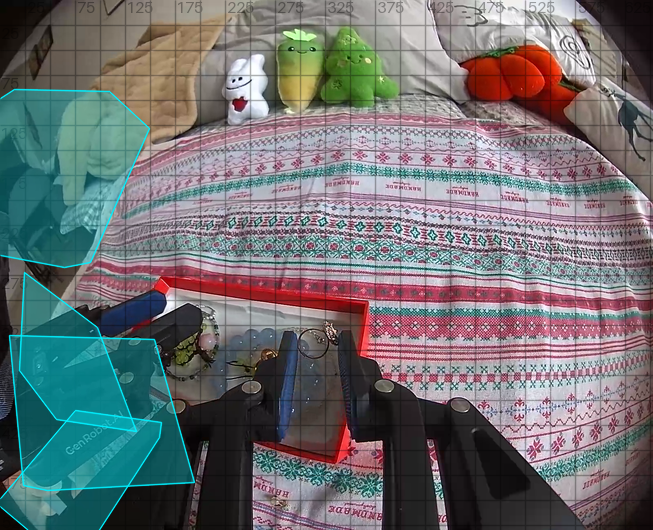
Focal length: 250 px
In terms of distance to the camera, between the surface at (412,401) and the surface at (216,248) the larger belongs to the surface at (216,248).
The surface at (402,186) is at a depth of 26.5 cm.
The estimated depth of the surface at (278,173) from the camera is 32.5 cm.
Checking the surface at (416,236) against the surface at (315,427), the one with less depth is the surface at (315,427).
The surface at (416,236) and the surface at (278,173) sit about 20.8 cm from each other.
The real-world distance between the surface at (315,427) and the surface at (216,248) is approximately 21.0 cm.
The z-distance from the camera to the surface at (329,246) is 22.4 cm.
